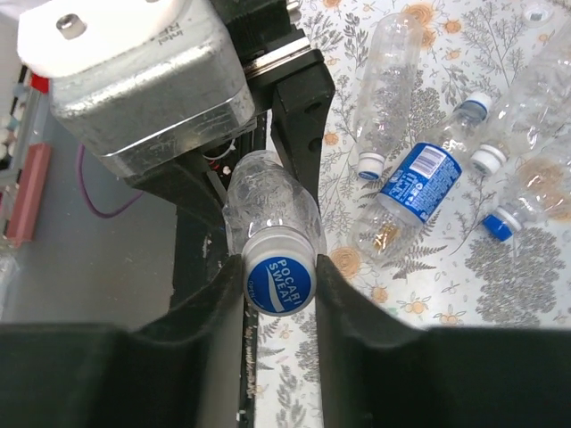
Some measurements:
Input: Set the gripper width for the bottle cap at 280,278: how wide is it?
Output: ~27 millimetres
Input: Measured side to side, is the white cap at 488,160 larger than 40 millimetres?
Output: no
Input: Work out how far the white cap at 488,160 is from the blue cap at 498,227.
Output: ~72 millimetres
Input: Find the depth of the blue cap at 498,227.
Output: ~359 millimetres
